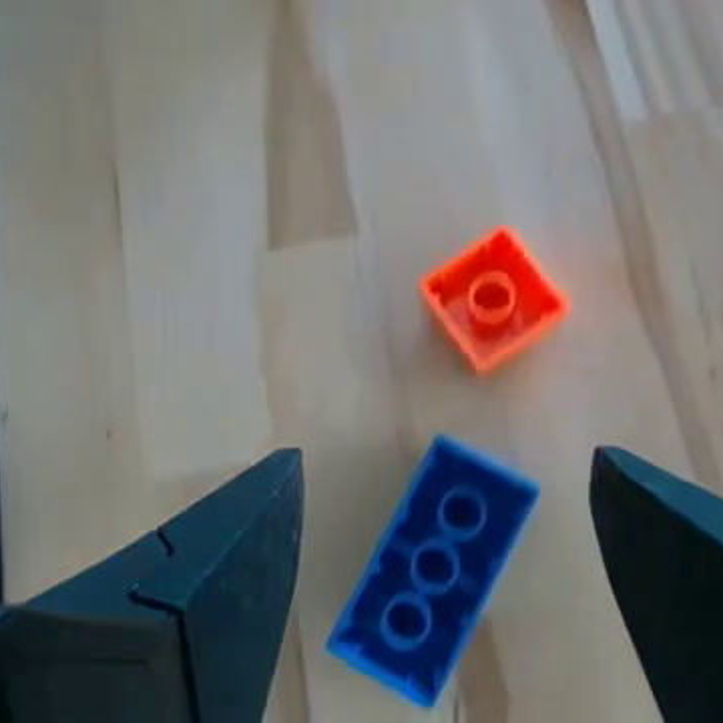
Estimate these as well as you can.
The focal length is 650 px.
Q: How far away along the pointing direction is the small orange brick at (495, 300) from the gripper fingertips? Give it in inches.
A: About 3 inches.
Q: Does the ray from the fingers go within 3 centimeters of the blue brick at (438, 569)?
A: No.
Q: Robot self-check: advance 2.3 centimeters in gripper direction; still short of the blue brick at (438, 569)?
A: Yes.
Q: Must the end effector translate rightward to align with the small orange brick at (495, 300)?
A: Yes.
